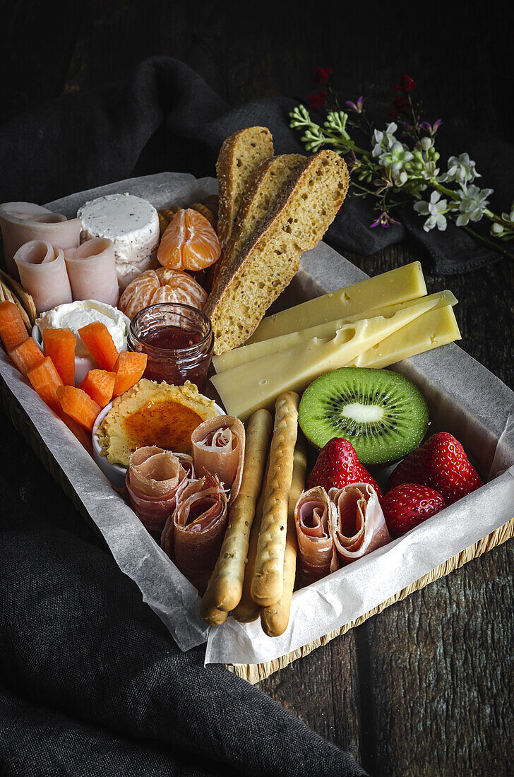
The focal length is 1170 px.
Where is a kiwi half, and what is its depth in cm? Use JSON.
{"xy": [365, 412], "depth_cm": 52.1}
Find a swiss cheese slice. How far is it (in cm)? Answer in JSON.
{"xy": [315, 331], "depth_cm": 55.0}
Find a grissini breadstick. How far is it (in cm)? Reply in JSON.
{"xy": [277, 503], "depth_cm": 45.2}
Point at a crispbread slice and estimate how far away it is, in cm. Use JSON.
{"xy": [277, 250], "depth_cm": 58.7}
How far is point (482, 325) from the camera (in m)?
0.605
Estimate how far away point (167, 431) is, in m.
0.512
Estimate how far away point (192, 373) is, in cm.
55.0
